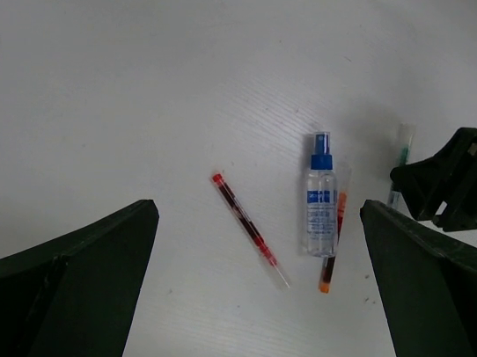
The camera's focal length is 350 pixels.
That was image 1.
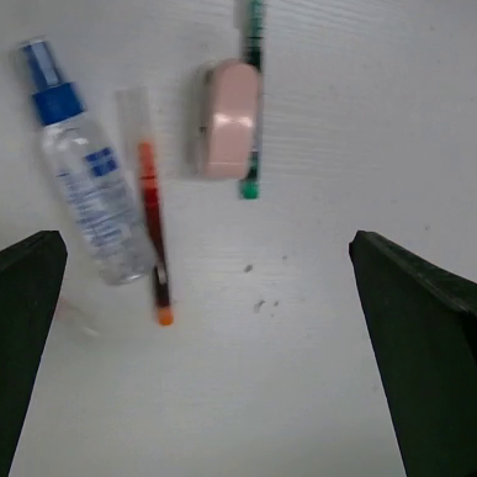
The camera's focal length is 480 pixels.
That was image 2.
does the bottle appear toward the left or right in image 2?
left
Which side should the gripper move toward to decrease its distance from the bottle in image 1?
right
